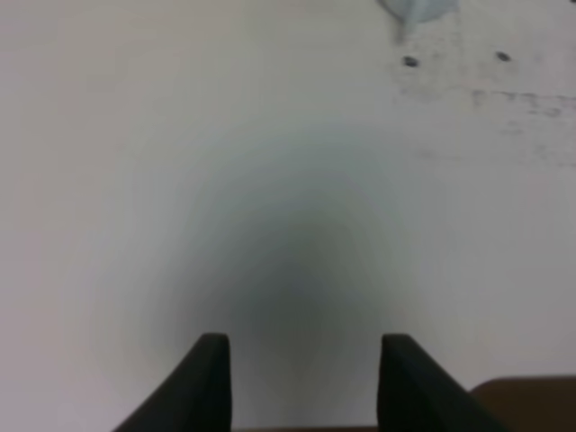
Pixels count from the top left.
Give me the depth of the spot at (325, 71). ~39.1 cm
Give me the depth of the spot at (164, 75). ~38.0 cm
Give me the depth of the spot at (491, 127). ~38.2 cm
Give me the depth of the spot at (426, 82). ~39.3 cm
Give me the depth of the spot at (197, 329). ~31.5 cm
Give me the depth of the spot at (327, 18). ~40.9 cm
